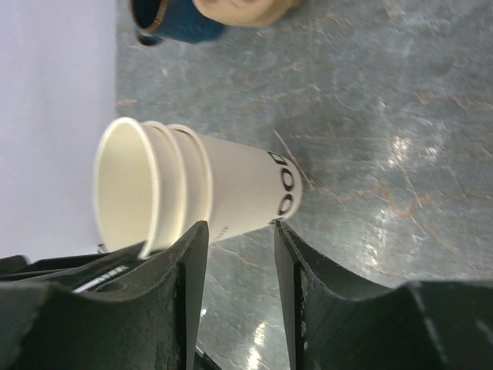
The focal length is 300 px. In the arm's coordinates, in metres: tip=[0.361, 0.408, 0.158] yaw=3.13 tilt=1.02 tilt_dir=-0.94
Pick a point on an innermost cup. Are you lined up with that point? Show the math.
Innermost cup: at (125, 185)
Going straight down, the gripper lands at: (358, 196)
Gap right in the image: about -0.103 m
Gap up in the image: about 0.014 m
Image right, in the arm's axes = (cos(yaw), sin(yaw)) = (cos(3.13), sin(3.13)) = (-1.000, 0.012)
Image up, in the arm's axes = (-sin(yaw), cos(yaw)) = (-0.012, -1.000)
Move = gap right * image right + gap up * image up = -0.103 * (-1.000, 0.012) + 0.014 * (-0.012, -1.000) = (0.103, -0.015) m
New position = tip + move = (0.361, 0.408) + (0.103, -0.015) = (0.464, 0.393) m
Distance to move = sqrt(0.103^2 + (-0.015)^2) = 0.104 m
Lined up (within 0.02 m)? 0.104 >= 0.02, so no
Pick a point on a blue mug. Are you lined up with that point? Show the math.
Blue mug: at (162, 19)
Going straight down, the gripper lands at: (358, 196)
Gap right in the image: about -0.146 m
Gap up in the image: about 0.154 m
Image right, in the arm's axes = (cos(yaw), sin(yaw)) = (cos(3.13), sin(3.13)) = (-1.000, 0.012)
Image up, in the arm's axes = (-sin(yaw), cos(yaw)) = (-0.012, -1.000)
Move = gap right * image right + gap up * image up = -0.146 * (-1.000, 0.012) + 0.154 * (-0.012, -1.000) = (0.144, -0.156) m
New position = tip + move = (0.361, 0.408) + (0.144, -0.156) = (0.505, 0.252) m
Distance to move = sqrt(0.144^2 + (-0.156)^2) = 0.212 m
Lined up (within 0.02 m)? 0.212 >= 0.02, so no
